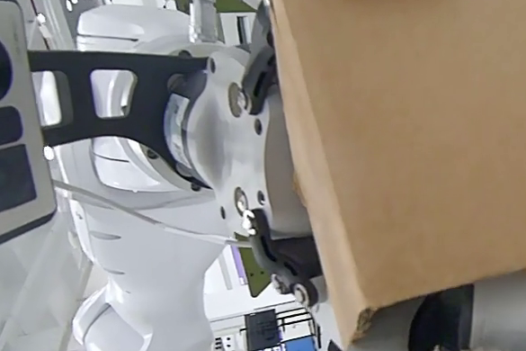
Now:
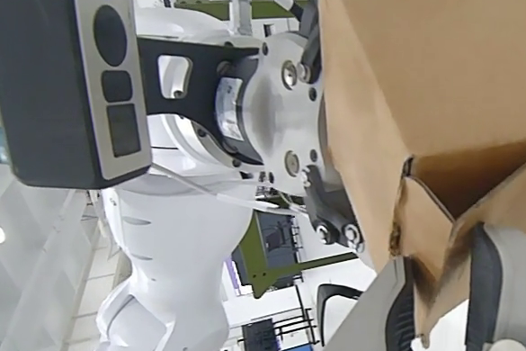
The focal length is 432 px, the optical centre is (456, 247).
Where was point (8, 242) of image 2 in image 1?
hidden
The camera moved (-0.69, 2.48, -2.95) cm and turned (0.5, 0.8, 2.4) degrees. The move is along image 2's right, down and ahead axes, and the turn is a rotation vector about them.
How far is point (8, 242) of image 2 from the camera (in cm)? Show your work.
In image 1: hidden, so can't triangulate
Estimated depth ≈ 445.2 cm
